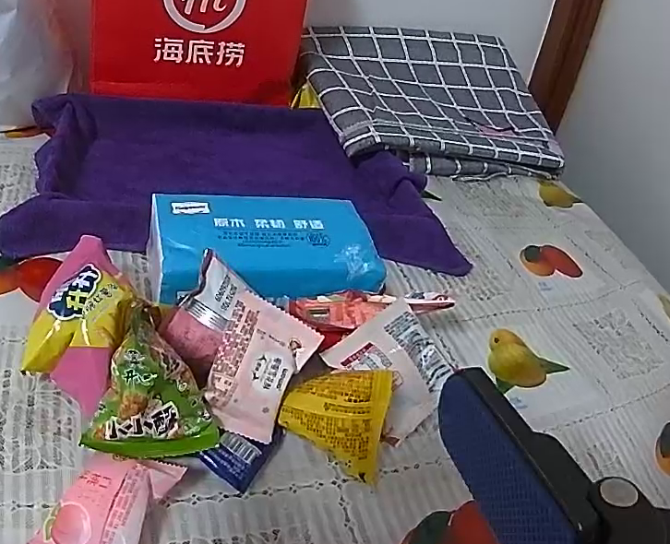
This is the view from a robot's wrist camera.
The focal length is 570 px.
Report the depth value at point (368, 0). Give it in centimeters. 69.5 cm.
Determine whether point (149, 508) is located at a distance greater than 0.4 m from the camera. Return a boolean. False
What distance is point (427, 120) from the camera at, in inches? 25.2 in.
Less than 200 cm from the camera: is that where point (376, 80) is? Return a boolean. True
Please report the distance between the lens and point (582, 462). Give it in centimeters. 36.9 cm.
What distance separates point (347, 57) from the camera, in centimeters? 68.1 cm.
